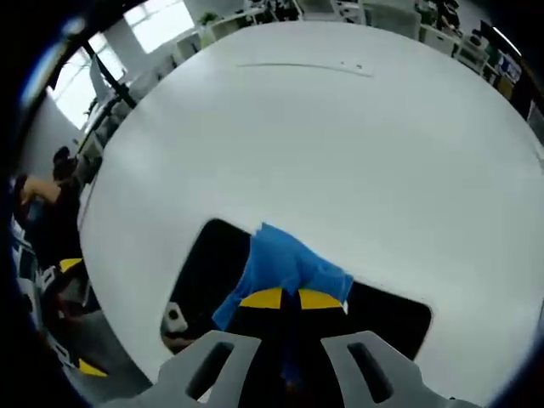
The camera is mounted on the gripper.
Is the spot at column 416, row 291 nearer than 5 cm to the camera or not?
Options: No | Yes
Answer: No
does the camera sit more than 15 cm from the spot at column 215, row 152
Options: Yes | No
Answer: Yes
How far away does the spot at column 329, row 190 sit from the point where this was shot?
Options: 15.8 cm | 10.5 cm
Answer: 15.8 cm
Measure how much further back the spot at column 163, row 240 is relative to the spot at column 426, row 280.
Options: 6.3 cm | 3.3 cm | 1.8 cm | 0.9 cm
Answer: 6.3 cm
